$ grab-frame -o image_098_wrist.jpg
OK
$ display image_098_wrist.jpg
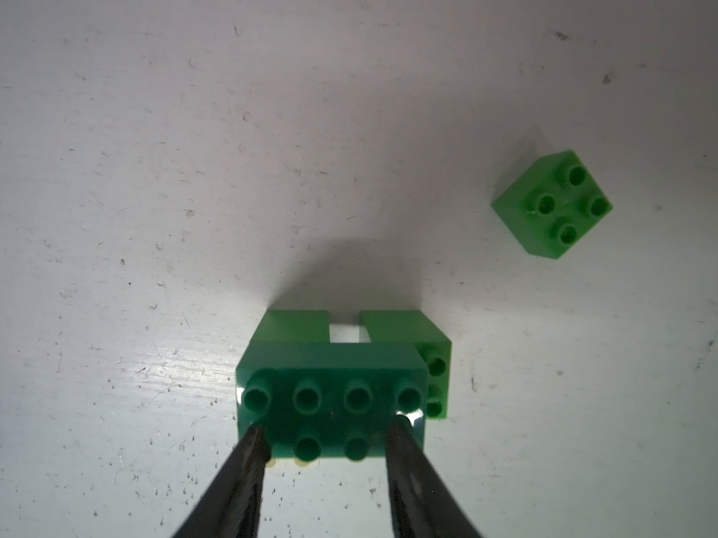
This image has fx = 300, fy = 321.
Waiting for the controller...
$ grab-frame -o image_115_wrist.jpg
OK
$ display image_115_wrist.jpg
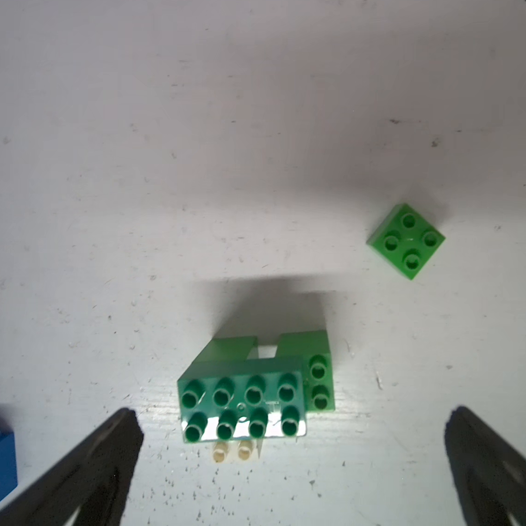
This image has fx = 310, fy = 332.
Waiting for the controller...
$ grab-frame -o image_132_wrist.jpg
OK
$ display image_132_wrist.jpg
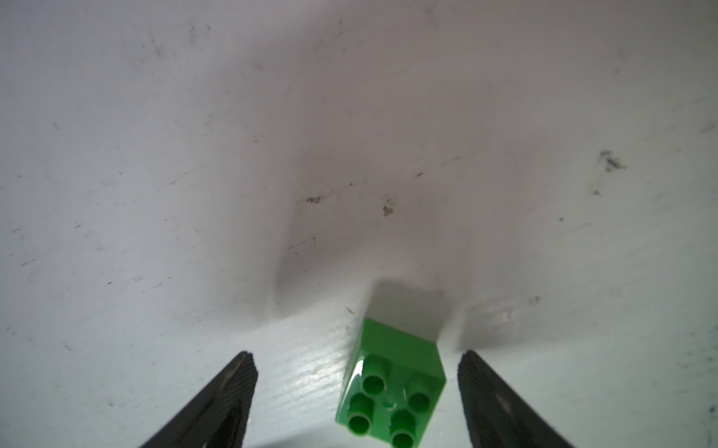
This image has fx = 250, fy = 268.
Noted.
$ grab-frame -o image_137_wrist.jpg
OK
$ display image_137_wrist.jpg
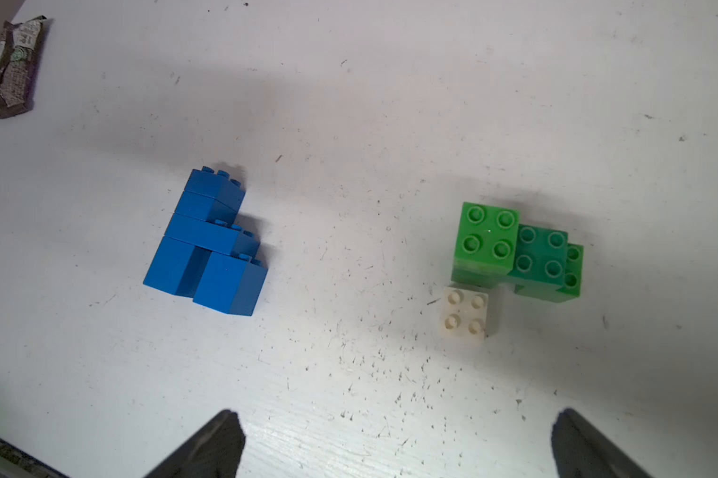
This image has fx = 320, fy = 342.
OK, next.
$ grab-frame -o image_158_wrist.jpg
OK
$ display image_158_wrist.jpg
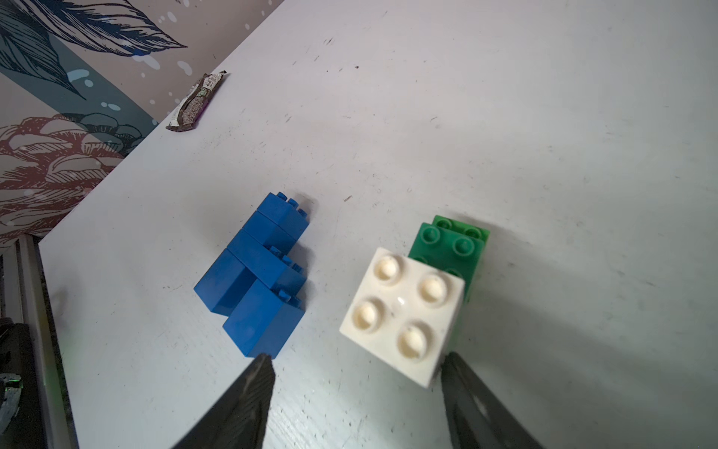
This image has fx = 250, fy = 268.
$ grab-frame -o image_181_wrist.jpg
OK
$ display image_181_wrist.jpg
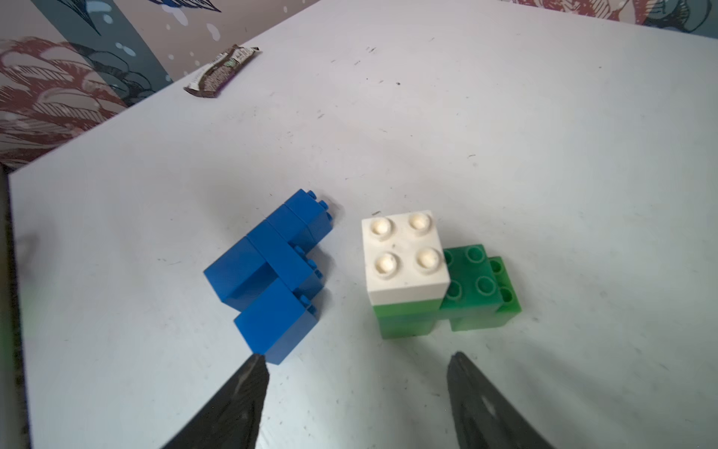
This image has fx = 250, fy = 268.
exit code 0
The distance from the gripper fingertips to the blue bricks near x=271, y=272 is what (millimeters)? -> 118 millimeters
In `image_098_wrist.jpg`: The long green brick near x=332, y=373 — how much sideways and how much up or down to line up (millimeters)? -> Right 1 millimeter, up 17 millimeters
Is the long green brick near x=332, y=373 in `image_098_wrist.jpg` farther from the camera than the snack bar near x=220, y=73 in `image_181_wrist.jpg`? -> No
